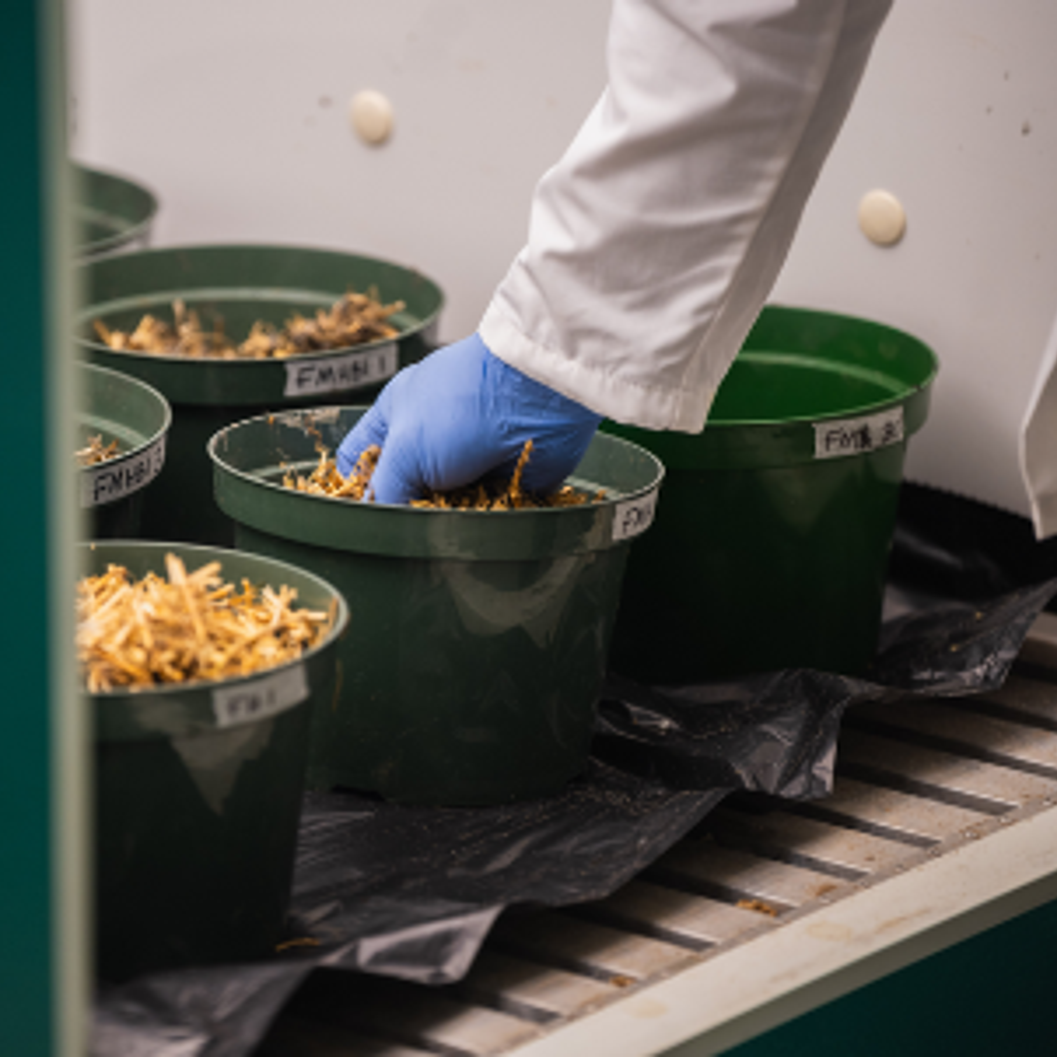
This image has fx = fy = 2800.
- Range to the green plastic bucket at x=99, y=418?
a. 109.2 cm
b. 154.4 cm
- b
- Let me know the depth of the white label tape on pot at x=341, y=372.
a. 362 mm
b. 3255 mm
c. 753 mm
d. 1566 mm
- d
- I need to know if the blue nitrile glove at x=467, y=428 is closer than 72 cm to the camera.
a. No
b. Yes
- a
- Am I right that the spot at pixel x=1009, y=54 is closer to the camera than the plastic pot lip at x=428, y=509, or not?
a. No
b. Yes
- a
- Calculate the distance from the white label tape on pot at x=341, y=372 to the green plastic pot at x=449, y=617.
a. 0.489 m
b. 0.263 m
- b
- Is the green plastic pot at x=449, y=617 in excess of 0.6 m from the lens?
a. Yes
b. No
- a
